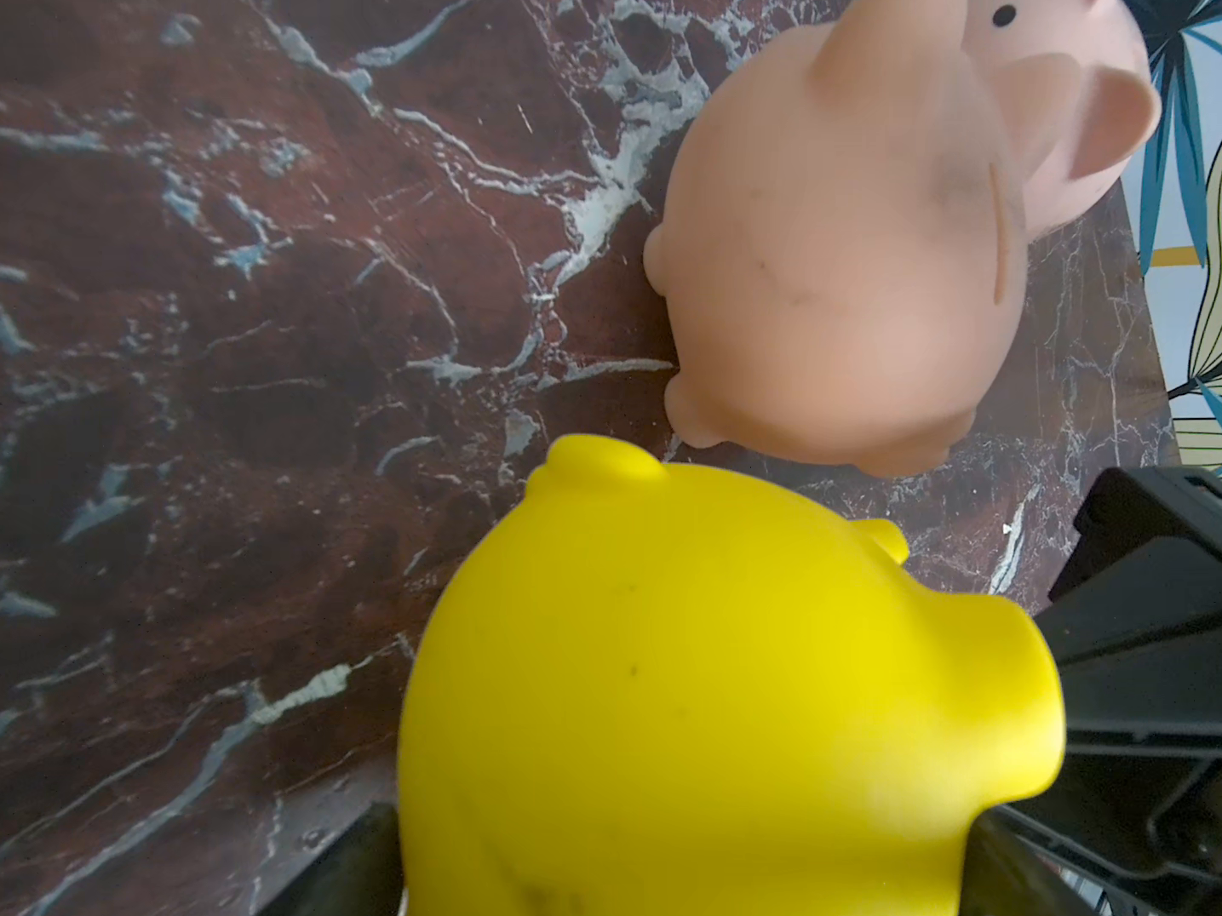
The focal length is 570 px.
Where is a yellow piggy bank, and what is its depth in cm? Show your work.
Location: (695, 696)
Edge pixels: (402, 716), (1057, 769)
Apparent span = √((1057 − 402)² + (769 − 716)²) = 657 px
Actual span ≈ 9.1 cm
Depth = focal length × actual span ÷ apparent span = 570 × 9.1 ÷ 657 = 7.9 cm
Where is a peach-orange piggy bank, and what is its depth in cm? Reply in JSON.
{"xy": [844, 281], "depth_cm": 13.5}
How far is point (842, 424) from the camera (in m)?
0.15
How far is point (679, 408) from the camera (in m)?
0.20
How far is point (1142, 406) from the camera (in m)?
0.50
